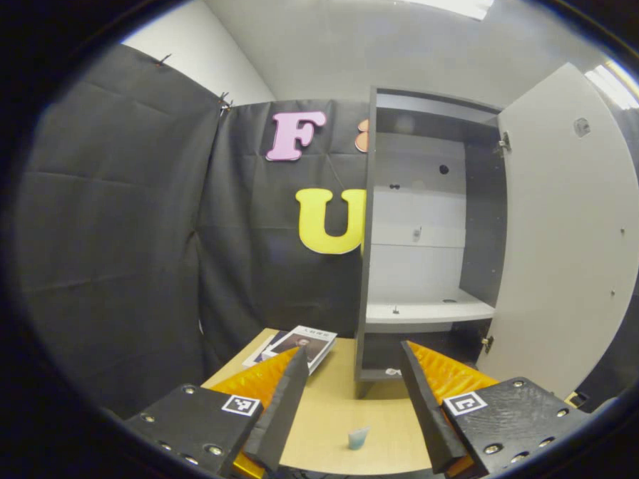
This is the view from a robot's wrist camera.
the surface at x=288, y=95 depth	211.7 cm.
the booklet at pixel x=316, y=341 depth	68.6 cm.
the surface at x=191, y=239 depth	89.8 cm.
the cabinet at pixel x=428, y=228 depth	67.5 cm.
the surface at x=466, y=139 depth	57.2 cm.
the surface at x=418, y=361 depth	10.9 cm.
